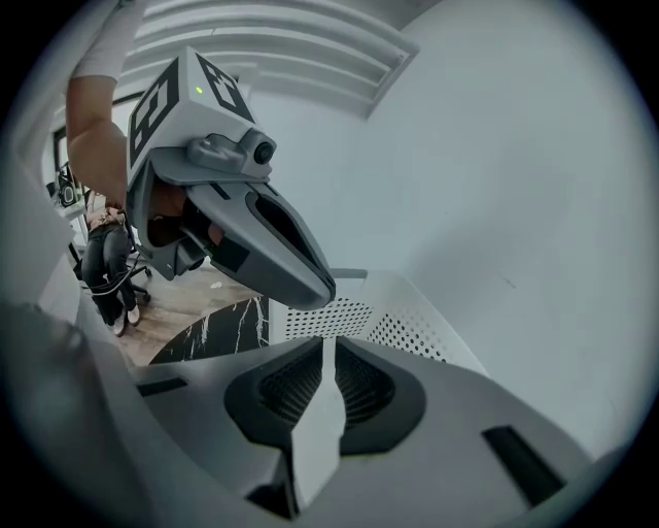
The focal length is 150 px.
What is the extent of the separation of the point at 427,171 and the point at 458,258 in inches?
14.33

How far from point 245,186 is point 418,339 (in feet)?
1.108

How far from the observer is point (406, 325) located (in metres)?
0.280

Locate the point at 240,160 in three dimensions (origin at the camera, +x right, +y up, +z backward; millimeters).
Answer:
(-69, 80, -98)

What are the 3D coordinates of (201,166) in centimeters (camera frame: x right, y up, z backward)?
(-8.3, 6.3, -7.4)

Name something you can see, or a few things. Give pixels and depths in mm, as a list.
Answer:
- basket (402, 325): 289 mm

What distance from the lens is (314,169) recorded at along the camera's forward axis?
3.752 ft

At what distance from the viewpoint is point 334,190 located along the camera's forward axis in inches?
50.06

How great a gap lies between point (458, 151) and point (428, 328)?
585mm

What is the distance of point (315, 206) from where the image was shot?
4.331 feet

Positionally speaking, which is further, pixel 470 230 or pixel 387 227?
pixel 387 227

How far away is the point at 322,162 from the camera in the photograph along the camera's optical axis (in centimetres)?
112.3

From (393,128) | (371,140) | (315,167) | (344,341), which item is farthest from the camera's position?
(315,167)

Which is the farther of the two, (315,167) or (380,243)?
(315,167)

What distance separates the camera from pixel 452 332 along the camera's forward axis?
0.194 m

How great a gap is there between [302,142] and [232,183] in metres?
1.263

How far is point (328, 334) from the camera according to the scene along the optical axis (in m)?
0.340

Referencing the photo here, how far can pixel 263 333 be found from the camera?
0.338 meters
